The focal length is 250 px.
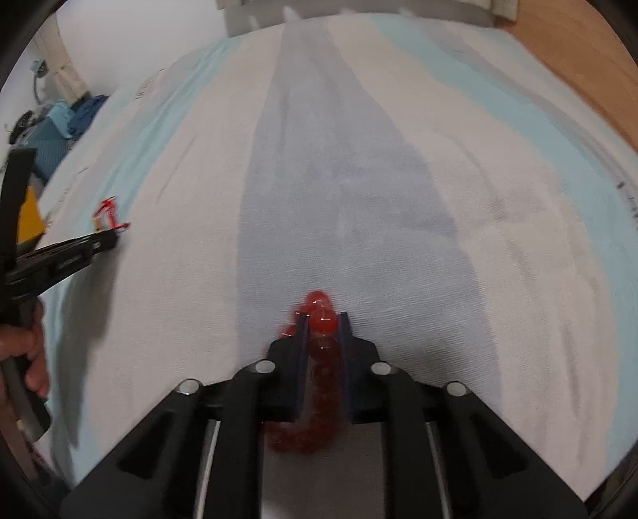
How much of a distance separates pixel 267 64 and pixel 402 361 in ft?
1.903

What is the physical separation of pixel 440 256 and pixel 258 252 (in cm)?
11.4

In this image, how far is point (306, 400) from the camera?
0.358 ft

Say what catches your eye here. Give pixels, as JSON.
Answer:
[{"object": "red bead bracelet", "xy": [321, 319]}]

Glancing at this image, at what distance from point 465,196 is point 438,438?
16.0 centimetres

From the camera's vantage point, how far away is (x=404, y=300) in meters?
0.129

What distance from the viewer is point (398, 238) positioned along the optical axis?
148 mm

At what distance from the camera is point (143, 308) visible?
14.1cm

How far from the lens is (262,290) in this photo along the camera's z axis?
141 millimetres

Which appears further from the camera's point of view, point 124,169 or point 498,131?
point 124,169

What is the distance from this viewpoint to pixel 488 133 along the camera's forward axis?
19.9cm

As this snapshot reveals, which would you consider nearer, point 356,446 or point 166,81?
point 356,446

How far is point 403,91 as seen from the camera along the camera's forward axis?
26.1 centimetres

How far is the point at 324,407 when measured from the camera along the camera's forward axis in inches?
4.20

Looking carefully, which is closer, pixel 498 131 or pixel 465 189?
pixel 465 189

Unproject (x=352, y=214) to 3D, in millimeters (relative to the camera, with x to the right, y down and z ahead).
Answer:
(18, -30, 160)

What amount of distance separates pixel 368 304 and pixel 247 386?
0.266 ft

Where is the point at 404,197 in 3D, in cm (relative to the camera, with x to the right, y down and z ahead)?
(5.5, -4.4, 16.3)
